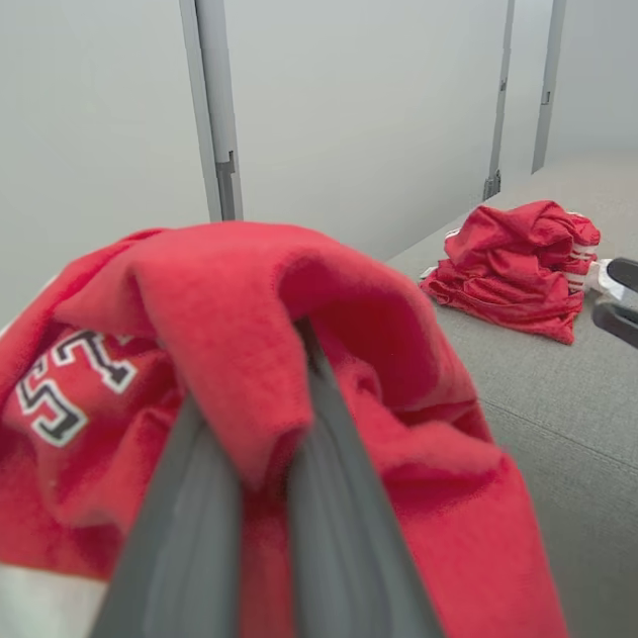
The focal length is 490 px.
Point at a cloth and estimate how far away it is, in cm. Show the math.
Position in the image: (511, 271)
Edge pixels: (494, 323), (526, 205)
Size in the image = √((526 − 494)² + (323 − 205)²) = 122 px
Physical size ≈ 12.8 cm
Distance = focal length × physical size ÷ size in the image = 490 × 12.8 ÷ 122 = 51.4 cm
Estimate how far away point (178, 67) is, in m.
0.66
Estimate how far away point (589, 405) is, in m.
0.42
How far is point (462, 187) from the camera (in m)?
1.45
